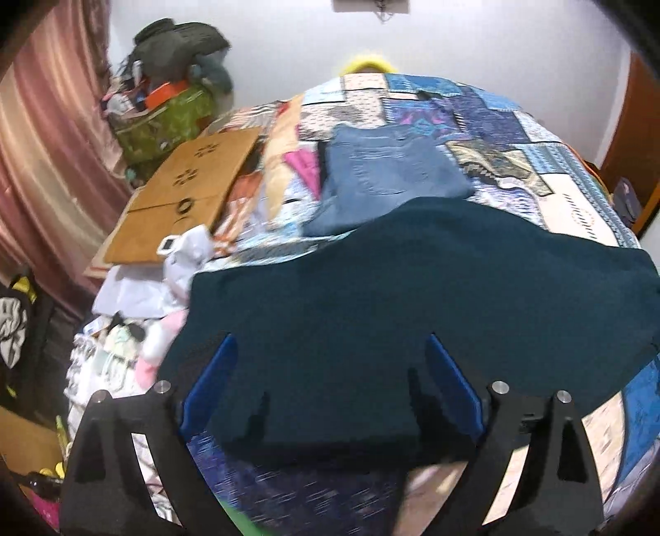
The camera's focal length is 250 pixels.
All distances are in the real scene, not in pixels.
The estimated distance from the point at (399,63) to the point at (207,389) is 64.5 in.
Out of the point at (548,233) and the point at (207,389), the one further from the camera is the point at (548,233).
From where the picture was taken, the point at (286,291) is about 9.4 in away.
